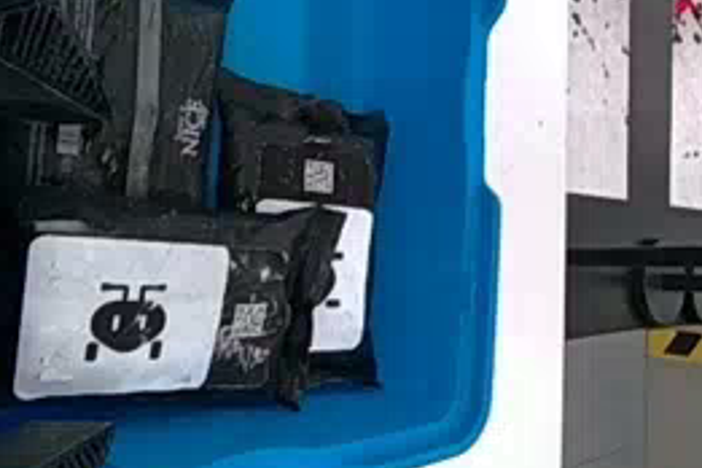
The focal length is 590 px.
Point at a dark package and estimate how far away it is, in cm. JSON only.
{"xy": [302, 149], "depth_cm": 25.7}
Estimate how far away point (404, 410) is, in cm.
25.9
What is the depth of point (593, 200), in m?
1.91
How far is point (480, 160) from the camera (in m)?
0.27
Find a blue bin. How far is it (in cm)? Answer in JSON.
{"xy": [359, 22], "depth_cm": 30.3}
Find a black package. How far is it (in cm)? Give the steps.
Pixel: (168, 299)
Edges: (149, 209), (153, 391)
Span in pixels = sqrt((153 - 149)**2 + (391 - 209)**2) = 182 px
Real span ~ 6.2 cm
Distance from the camera = focal length * real span / span in pixels = 590 * 6.2 / 182 = 20.1 cm
